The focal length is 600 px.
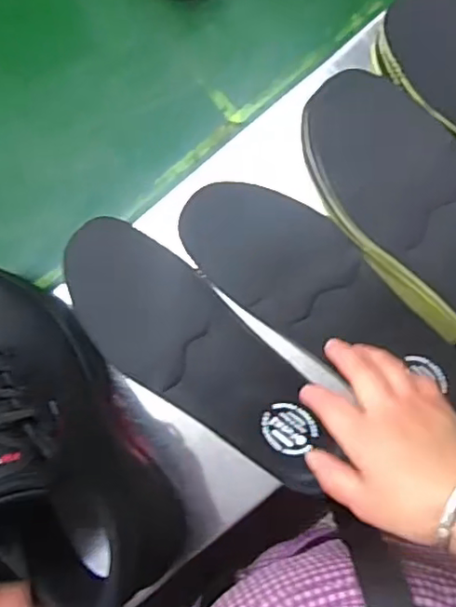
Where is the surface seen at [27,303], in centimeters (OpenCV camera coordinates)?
(-14.6, 0.2, 45.8)

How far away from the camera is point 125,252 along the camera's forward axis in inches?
19.18

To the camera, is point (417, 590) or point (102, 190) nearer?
point (417, 590)

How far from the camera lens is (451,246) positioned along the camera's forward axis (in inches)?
16.19

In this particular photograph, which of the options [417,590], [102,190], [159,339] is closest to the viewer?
[417,590]

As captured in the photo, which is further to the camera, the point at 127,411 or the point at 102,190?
the point at 102,190

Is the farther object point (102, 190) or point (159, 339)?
point (102, 190)

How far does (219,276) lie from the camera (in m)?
0.48

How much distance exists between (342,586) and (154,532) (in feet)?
0.45

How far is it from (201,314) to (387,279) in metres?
0.14

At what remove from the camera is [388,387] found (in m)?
0.35

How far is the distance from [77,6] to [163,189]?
18.4 centimetres

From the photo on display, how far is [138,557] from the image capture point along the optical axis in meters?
0.40

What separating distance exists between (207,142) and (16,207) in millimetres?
181

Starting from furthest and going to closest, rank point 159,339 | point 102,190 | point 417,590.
point 102,190 → point 159,339 → point 417,590

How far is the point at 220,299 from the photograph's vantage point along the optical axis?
47.2cm

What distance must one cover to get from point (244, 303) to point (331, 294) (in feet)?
0.23

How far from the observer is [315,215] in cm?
47.0

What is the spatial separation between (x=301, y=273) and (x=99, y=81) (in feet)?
0.84

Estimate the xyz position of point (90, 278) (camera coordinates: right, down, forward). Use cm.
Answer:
(-10.6, -1.8, 48.4)

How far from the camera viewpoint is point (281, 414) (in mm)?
449

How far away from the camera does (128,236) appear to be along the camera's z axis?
0.49 m

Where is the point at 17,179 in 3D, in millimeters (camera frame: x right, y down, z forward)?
(-187, -109, 565)
